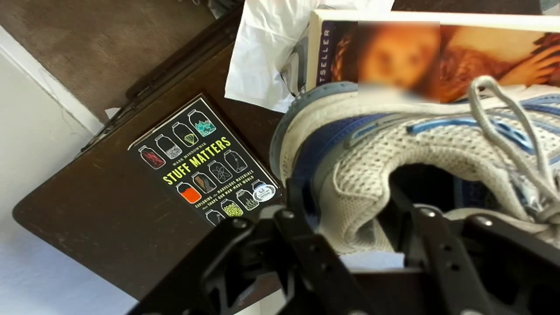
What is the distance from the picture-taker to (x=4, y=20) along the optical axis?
1104 mm

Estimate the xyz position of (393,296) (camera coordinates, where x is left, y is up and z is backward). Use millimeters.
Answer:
(-30, -37, -86)

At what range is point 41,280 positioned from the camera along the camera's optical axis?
80.5 centimetres

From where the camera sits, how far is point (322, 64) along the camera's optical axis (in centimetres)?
21.1

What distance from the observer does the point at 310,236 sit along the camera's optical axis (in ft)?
0.344

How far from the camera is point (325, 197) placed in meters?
0.149

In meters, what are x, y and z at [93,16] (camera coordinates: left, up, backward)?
(0.659, 0.500, -1.121)

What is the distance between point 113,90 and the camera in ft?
4.127

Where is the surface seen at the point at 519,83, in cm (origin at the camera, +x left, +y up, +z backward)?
(-16.4, 5.3, -22.2)

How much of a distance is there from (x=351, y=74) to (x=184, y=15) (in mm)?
1104

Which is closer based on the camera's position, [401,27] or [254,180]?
[401,27]

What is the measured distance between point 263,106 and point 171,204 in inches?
9.92

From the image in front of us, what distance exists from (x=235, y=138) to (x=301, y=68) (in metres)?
0.175

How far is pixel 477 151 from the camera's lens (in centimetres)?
14.6

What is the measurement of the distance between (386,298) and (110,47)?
4.433 ft

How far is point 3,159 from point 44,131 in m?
0.198

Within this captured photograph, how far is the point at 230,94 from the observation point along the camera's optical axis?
19.54 inches

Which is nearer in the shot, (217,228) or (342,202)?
(217,228)

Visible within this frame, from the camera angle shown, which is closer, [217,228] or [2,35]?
[217,228]

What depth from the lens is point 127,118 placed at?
51.5cm

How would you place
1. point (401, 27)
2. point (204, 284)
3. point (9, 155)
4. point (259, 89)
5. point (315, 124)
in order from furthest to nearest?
point (9, 155) > point (259, 89) > point (401, 27) > point (315, 124) > point (204, 284)

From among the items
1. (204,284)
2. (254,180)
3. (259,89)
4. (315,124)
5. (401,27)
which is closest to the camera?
(204,284)

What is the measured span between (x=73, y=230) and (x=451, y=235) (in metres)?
0.662
